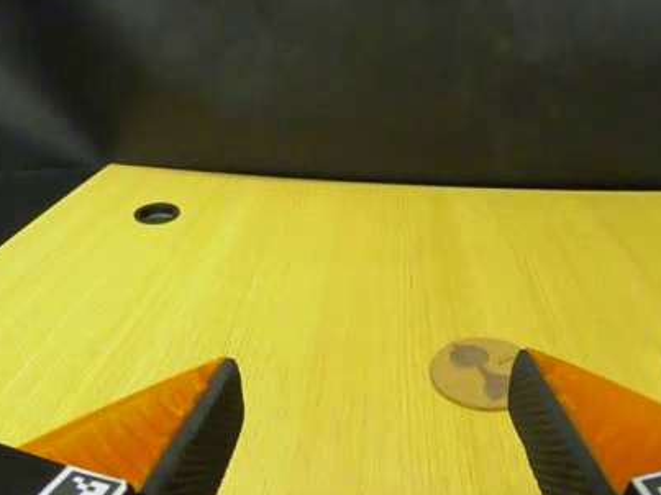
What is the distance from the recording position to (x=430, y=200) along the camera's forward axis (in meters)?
0.63

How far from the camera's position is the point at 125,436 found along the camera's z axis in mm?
108

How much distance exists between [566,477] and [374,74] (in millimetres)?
564

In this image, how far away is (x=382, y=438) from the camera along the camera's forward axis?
12.47 inches

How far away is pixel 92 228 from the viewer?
53.3 centimetres

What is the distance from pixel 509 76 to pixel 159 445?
1.988 feet

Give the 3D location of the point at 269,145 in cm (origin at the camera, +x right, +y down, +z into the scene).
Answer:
(-7.8, -14.4, 64.4)

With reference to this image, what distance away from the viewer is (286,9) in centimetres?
52.9

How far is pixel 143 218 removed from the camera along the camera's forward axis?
562mm

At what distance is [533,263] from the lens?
50.0 cm

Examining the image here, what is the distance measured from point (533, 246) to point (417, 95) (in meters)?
0.25

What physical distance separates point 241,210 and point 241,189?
2.42 inches

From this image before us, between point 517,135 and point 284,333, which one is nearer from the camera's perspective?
point 284,333

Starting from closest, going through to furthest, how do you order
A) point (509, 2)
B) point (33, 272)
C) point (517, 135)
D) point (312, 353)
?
point (312, 353), point (33, 272), point (509, 2), point (517, 135)

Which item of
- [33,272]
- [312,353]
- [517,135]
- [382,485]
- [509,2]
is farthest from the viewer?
[517,135]

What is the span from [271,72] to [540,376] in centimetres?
53.9

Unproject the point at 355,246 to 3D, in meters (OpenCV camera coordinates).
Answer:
(0.025, 0.000, 0.532)

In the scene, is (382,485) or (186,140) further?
(186,140)

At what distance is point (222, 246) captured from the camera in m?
0.52

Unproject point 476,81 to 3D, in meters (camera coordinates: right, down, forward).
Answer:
(0.176, -0.224, 0.583)

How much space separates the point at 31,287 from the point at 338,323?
0.920ft

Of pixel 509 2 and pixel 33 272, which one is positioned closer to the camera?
pixel 33 272

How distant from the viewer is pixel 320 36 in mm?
551
